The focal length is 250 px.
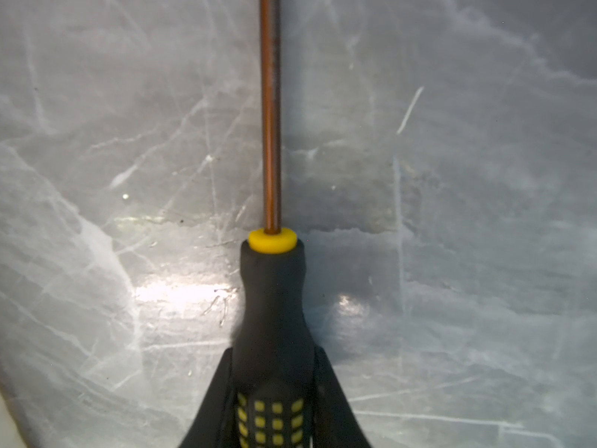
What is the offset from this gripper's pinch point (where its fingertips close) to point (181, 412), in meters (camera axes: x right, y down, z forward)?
(-0.047, 0.028, 0.013)

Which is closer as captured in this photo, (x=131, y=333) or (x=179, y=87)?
(x=179, y=87)

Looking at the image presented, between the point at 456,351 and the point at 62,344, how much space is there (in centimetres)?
15.3

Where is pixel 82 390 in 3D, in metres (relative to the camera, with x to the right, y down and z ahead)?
(-0.094, 0.068, 0.104)

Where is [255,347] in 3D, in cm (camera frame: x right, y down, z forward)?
(-1.3, 3.2, 7.1)

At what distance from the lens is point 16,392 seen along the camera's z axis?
0.104 metres

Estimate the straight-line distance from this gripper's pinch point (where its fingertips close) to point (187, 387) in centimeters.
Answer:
4.5

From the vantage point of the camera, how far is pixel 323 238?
0.082 metres

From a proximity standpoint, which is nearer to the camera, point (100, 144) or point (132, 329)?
point (100, 144)

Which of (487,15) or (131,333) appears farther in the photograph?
(131,333)

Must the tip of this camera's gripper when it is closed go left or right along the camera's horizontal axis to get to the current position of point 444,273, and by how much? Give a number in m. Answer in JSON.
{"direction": "right", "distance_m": 0.053}

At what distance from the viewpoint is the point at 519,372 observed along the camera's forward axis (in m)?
0.099

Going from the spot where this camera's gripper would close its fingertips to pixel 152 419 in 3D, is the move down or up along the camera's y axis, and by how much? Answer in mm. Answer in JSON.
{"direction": "down", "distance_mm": 32}

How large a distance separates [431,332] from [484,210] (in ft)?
0.143

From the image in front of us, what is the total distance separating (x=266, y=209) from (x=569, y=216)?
91 mm

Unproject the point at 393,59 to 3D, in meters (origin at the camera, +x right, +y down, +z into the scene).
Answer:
(0.024, -0.040, 0.066)

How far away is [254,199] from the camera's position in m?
0.078

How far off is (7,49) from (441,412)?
185 mm

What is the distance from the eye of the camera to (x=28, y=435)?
11.3cm

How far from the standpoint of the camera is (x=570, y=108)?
0.070 metres

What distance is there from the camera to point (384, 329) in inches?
3.68

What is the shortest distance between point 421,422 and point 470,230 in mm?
80

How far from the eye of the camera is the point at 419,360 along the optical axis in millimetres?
98

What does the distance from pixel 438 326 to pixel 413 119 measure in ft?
0.220

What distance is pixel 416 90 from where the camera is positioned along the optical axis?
0.224ft
